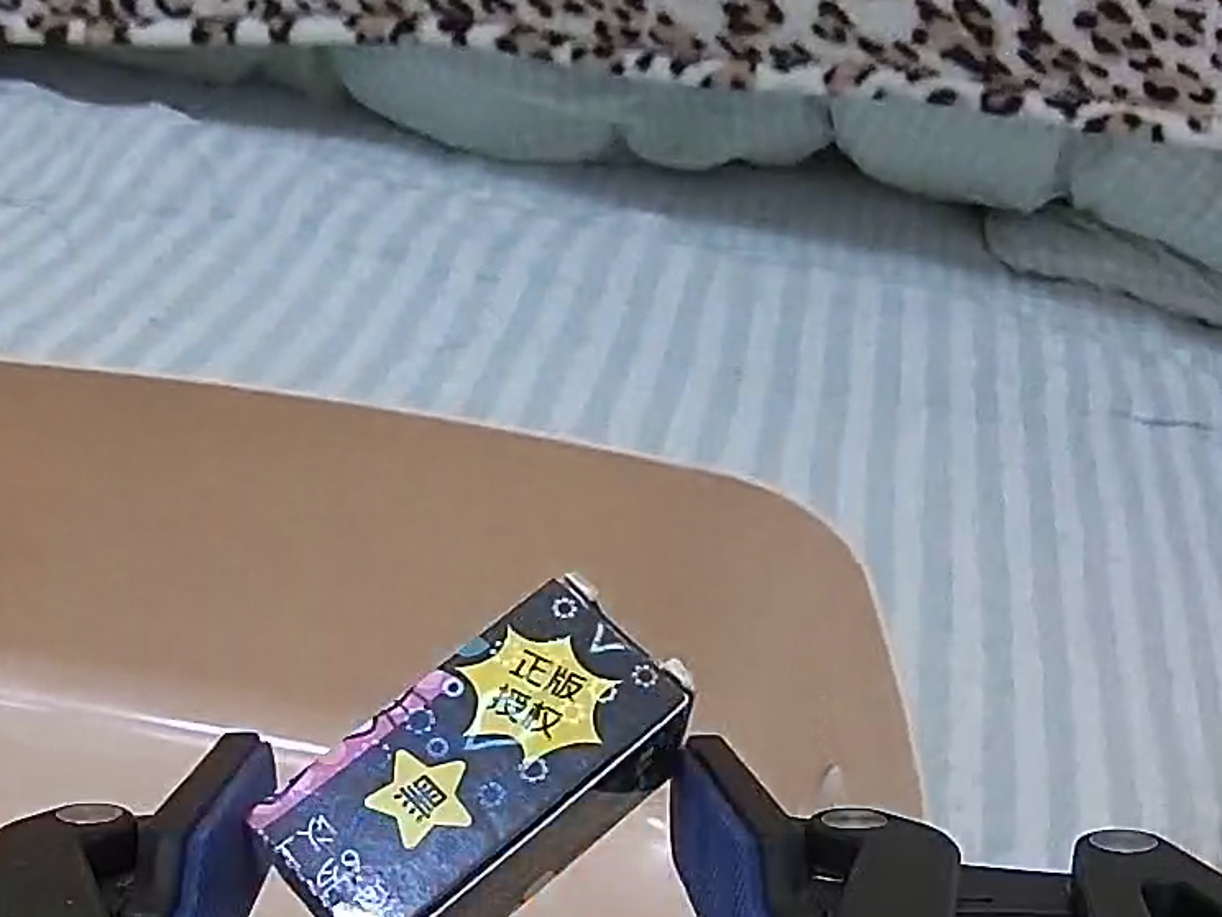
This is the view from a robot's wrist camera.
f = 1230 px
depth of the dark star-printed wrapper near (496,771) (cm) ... 12.5
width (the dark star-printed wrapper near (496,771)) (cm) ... 2.5
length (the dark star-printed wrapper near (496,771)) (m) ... 0.045
